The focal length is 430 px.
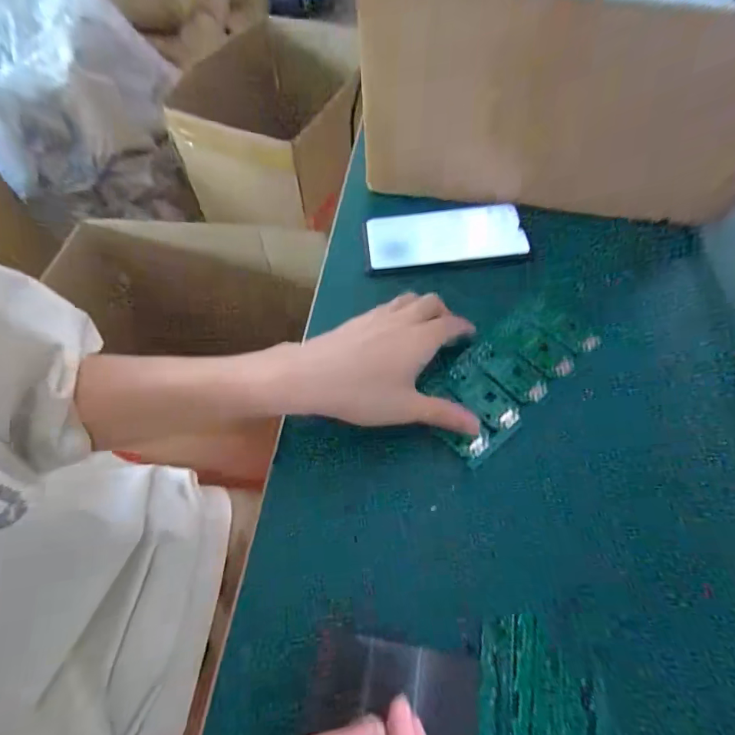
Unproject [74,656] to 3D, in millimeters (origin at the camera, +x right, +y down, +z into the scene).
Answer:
(-205, 202, 293)

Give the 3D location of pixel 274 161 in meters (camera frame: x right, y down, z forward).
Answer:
(-0.193, -0.429, 0.917)

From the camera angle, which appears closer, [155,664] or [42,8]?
[155,664]

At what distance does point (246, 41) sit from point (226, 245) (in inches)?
27.19

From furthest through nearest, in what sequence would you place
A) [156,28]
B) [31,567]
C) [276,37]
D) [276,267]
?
[156,28] → [276,37] → [276,267] → [31,567]

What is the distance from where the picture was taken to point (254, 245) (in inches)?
28.29

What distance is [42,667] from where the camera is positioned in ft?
0.894

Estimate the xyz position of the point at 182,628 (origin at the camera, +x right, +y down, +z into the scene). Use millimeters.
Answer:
(-156, 221, 358)

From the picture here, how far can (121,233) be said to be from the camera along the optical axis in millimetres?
716

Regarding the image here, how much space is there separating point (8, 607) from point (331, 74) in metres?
1.216

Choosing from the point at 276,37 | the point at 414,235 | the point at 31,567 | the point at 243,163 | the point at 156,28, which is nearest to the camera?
the point at 31,567

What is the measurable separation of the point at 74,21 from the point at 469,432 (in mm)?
1331

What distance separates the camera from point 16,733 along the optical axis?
0.245 meters

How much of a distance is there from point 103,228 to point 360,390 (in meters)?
0.658

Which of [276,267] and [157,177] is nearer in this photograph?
[276,267]

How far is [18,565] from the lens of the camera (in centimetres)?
27.4

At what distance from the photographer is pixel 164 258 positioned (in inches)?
29.15

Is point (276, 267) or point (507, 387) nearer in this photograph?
point (507, 387)

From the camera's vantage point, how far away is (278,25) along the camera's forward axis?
1.058 meters

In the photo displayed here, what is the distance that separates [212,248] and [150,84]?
0.617 metres

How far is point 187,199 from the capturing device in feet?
3.712

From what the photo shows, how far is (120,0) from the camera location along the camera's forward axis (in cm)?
130.4

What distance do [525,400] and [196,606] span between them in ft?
1.088
